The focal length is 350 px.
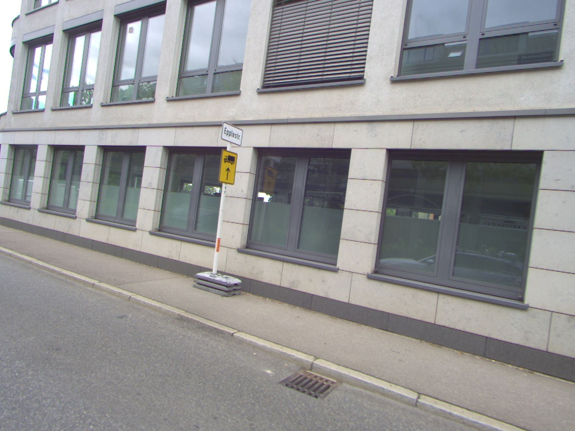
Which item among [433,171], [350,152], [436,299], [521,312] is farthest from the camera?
[433,171]

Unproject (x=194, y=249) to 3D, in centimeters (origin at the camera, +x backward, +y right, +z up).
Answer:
(-768, -200, -71)

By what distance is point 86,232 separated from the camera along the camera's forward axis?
9813 mm

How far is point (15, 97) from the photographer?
12.8 meters

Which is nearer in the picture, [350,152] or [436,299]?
[436,299]

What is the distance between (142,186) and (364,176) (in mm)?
5632

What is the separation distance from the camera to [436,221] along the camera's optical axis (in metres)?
5.49

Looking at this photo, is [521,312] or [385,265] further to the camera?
[385,265]

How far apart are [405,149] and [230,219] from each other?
3.62 m

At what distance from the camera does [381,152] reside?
5.78m

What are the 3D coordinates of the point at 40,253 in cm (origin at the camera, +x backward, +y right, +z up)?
(-822, -569, -84)

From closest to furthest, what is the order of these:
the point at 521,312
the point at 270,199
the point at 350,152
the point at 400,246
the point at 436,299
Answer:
1. the point at 521,312
2. the point at 436,299
3. the point at 400,246
4. the point at 350,152
5. the point at 270,199

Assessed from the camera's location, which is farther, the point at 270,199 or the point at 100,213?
the point at 100,213

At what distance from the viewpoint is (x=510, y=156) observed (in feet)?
16.5

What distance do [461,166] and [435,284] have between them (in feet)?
5.76

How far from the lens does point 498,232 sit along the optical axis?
5083mm

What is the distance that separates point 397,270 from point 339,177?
484 centimetres

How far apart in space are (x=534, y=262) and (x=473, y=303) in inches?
36.3

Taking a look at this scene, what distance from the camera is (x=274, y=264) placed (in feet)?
21.8

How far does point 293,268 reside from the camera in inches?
252

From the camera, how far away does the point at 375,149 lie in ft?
19.0

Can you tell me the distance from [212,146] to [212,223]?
161 cm

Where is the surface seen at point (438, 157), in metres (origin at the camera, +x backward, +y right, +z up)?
(-5.51, 2.36, 0.87)
